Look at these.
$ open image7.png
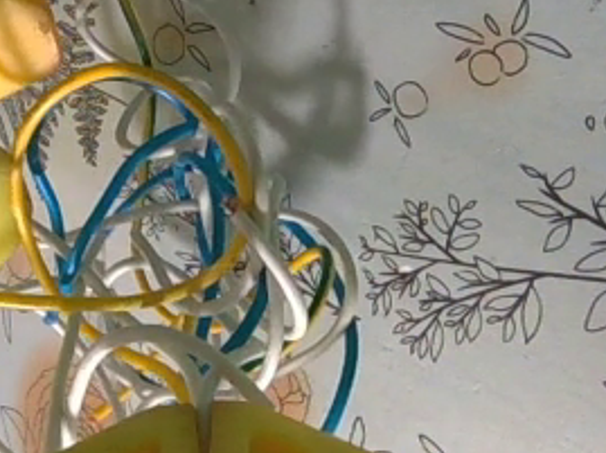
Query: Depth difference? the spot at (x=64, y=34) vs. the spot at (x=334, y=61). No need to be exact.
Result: 4 cm
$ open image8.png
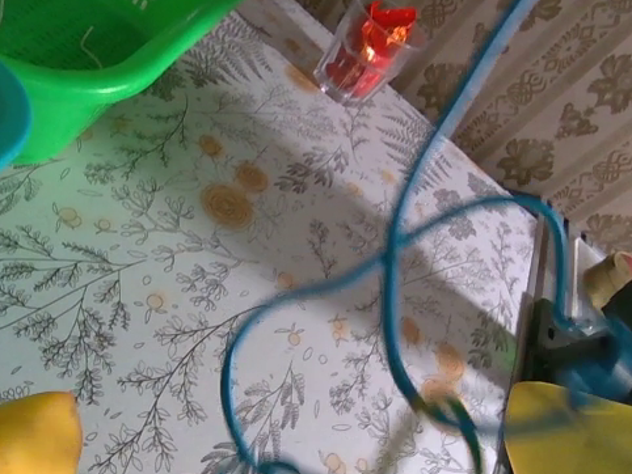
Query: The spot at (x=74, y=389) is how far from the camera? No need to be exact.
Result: 23 cm
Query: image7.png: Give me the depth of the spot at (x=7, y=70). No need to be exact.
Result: 15 cm
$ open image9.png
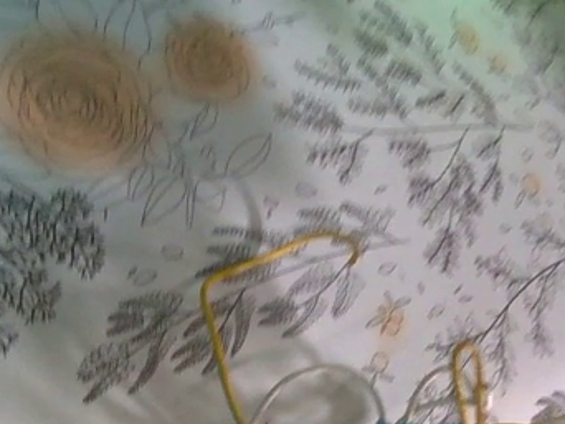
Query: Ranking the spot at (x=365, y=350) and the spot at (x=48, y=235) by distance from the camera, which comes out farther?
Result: the spot at (x=365, y=350)
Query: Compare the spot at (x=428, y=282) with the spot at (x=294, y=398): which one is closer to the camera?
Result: the spot at (x=294, y=398)
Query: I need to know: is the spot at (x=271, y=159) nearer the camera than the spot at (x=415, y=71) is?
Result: yes
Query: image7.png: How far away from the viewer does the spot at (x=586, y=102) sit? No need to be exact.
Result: 12 cm
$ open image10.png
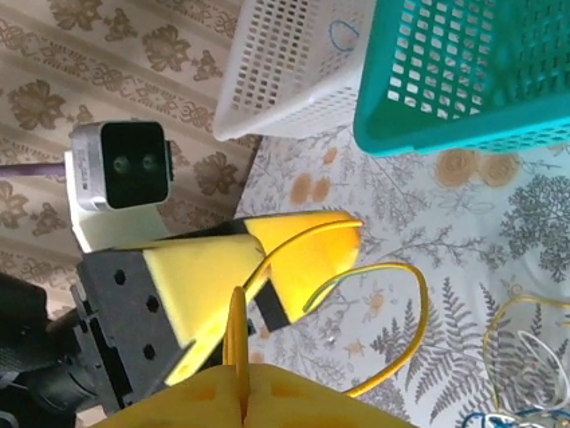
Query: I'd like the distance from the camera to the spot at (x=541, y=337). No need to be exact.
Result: 33 cm
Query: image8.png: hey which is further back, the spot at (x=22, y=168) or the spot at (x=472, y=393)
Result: the spot at (x=472, y=393)
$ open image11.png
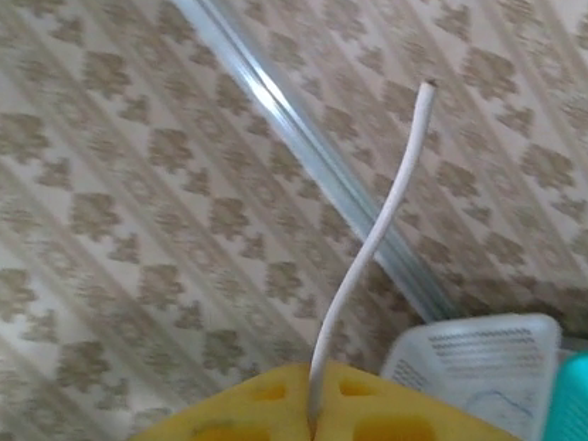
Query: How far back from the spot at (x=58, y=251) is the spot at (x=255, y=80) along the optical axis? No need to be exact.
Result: 13 cm
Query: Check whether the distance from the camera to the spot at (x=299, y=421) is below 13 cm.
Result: yes
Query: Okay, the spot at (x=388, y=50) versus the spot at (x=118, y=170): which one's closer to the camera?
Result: the spot at (x=388, y=50)
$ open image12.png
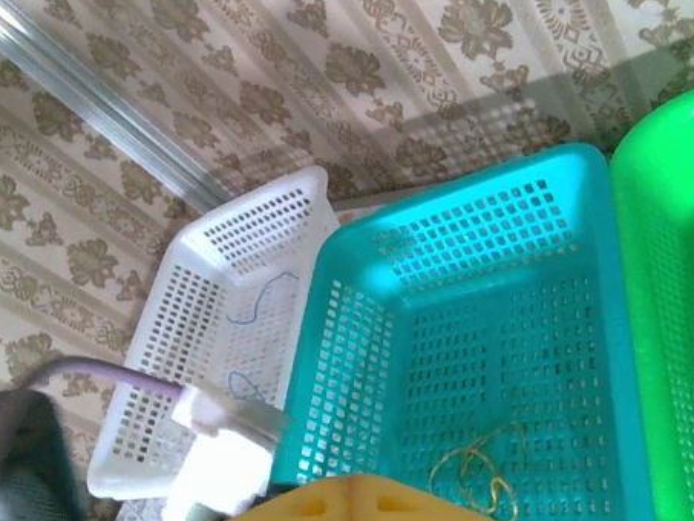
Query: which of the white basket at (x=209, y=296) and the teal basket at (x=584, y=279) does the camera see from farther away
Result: the white basket
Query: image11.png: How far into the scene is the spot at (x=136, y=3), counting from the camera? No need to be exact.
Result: 78 cm
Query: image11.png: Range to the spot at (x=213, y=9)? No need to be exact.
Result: 81 cm
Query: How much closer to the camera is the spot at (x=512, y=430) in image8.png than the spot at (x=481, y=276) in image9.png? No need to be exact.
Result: 13 cm
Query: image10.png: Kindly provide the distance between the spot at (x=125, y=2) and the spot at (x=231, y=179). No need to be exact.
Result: 30 cm
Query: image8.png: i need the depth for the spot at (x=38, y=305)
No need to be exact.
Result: 24 cm
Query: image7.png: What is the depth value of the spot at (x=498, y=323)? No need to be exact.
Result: 13 cm
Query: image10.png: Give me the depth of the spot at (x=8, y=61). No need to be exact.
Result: 63 cm
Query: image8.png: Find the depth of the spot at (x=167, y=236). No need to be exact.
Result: 31 cm
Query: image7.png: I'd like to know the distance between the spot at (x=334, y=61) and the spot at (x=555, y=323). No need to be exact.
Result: 5 cm
